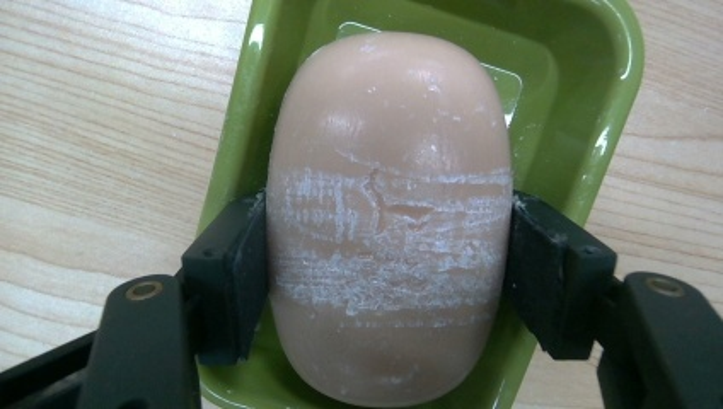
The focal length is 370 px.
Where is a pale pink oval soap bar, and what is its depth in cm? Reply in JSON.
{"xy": [389, 184], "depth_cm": 7.0}
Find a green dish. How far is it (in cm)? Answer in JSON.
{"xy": [558, 46], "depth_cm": 10.2}
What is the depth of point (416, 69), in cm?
7.0
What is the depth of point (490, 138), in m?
0.073
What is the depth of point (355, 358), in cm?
8.0
